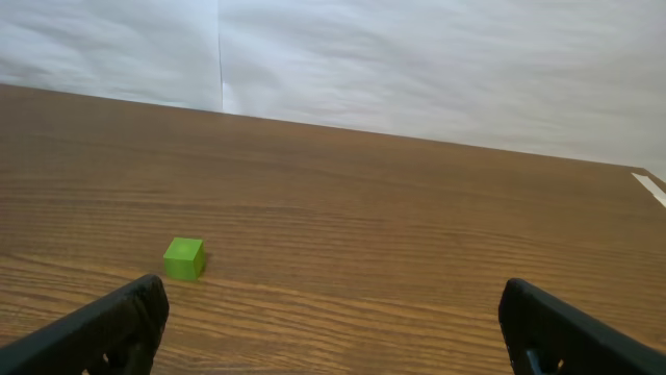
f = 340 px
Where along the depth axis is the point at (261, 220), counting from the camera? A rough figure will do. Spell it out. Three hundred ninety millimetres.
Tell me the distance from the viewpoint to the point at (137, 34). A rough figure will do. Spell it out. Five hundred seventy-five millimetres.
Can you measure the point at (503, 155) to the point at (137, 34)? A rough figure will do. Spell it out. Six hundred seventy millimetres.
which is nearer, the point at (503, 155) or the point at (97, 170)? The point at (97, 170).
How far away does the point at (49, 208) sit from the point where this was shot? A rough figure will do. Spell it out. Three hundred sixty-eight millimetres.
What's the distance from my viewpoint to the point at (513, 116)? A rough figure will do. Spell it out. Six hundred five millimetres.
